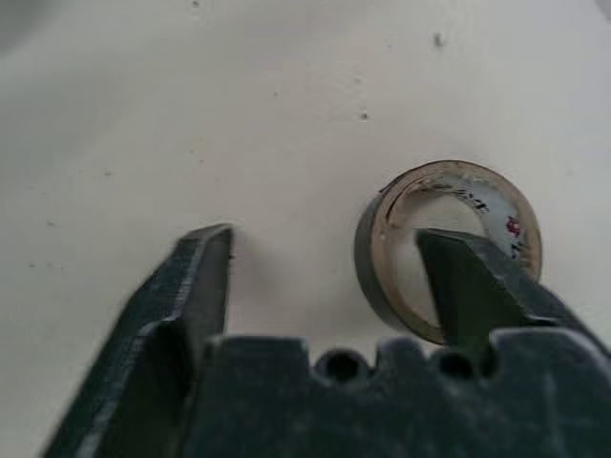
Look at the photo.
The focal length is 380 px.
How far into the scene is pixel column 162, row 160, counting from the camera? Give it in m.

About 0.106 meters.

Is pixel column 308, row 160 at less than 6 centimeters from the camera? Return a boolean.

False

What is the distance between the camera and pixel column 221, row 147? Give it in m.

0.109 meters, roughly.

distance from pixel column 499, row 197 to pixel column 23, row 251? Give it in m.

About 0.130 meters.

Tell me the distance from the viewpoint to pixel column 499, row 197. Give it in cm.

Approximately 10.7 centimeters.

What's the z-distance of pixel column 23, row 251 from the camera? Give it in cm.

The camera is 9.6 centimeters from pixel column 23, row 251.

